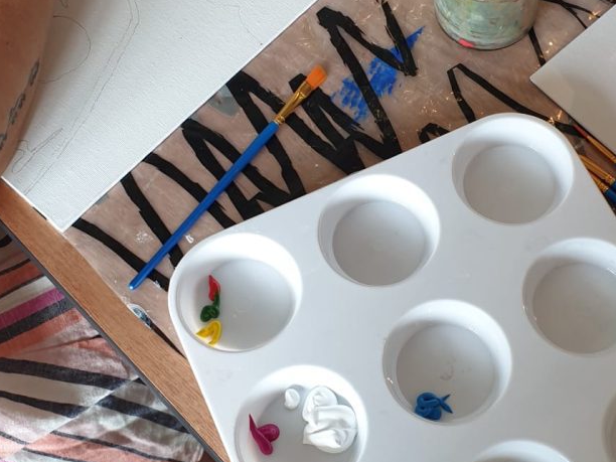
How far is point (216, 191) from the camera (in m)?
0.64
